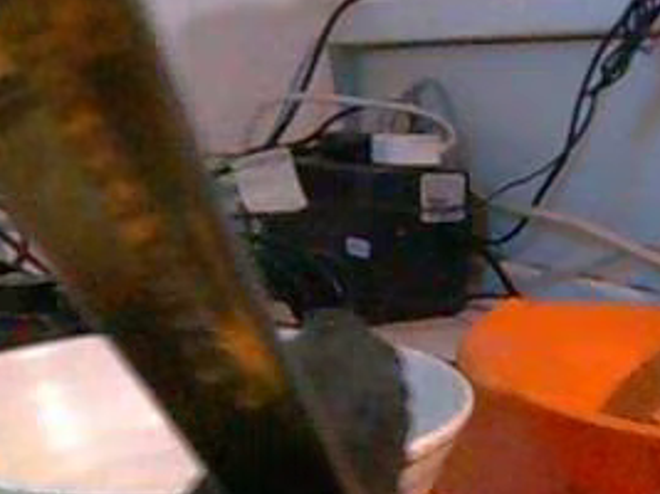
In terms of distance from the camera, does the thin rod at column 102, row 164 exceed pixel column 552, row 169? no
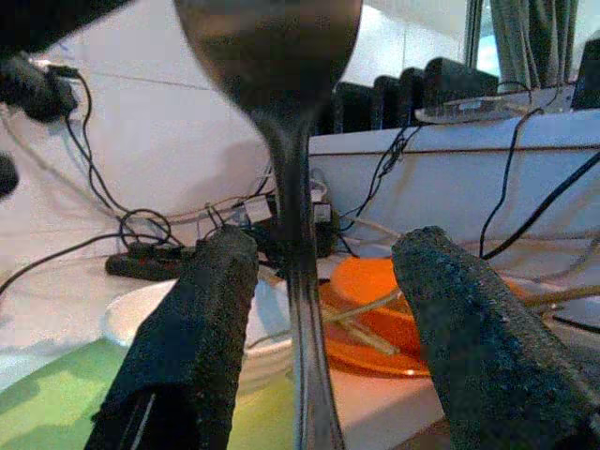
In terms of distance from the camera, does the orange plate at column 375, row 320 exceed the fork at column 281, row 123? yes
